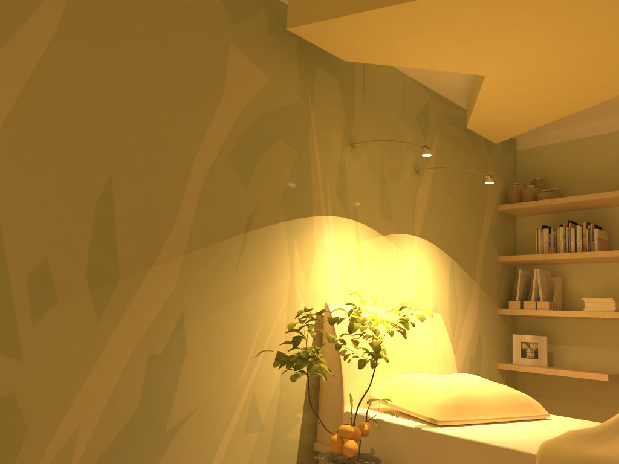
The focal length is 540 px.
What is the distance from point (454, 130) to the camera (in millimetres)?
3817

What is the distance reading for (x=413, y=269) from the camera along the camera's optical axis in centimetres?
335

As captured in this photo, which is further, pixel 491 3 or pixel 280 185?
pixel 280 185

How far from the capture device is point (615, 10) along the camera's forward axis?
225 cm

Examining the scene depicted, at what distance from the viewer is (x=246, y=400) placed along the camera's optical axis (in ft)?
7.90

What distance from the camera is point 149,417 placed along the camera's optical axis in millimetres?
2090

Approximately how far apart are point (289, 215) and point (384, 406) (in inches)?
43.0

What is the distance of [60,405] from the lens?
1873mm

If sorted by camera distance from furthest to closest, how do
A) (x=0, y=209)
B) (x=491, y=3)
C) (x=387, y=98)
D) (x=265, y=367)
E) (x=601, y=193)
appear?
(x=601, y=193)
(x=387, y=98)
(x=265, y=367)
(x=491, y=3)
(x=0, y=209)

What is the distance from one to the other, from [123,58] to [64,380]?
4.09 feet

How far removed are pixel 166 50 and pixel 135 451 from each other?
5.33 ft

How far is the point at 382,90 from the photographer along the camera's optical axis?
3275mm

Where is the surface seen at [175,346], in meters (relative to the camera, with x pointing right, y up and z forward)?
(-0.55, -0.47, 2.19)

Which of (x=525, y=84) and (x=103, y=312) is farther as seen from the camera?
(x=525, y=84)

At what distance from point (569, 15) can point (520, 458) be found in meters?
1.82

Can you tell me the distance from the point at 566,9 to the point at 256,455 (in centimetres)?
236

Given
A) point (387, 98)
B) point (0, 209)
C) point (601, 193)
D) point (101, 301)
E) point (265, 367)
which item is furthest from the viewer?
point (601, 193)

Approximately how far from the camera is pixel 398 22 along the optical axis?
2441 mm

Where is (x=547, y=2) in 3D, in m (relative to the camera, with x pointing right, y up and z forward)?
(0.99, 0.95, 2.22)

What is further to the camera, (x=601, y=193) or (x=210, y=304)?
(x=601, y=193)

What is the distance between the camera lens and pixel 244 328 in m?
2.43

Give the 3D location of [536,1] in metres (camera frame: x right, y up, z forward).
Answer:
(0.94, 0.96, 2.22)

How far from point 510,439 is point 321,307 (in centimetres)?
108
